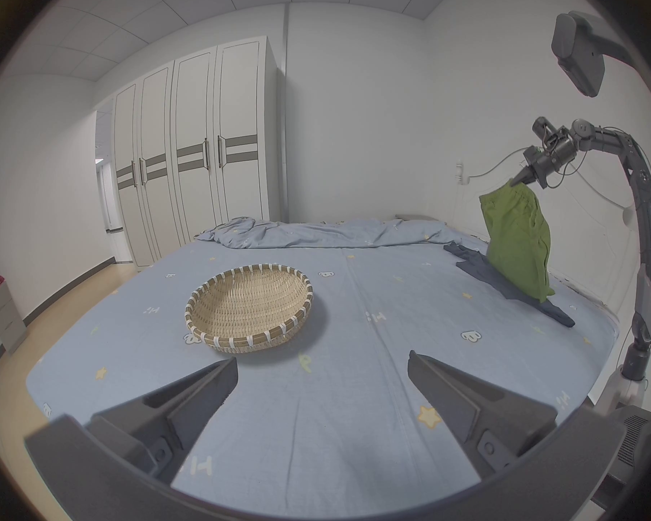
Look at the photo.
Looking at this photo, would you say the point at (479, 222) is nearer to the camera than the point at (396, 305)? nope
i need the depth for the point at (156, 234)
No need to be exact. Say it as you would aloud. one thousand three hundred thirteen millimetres
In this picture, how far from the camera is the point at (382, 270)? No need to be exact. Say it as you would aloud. six hundred sixty millimetres
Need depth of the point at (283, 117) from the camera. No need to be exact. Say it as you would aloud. one thousand four hundred eighty-five millimetres
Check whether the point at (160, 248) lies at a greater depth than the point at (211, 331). yep
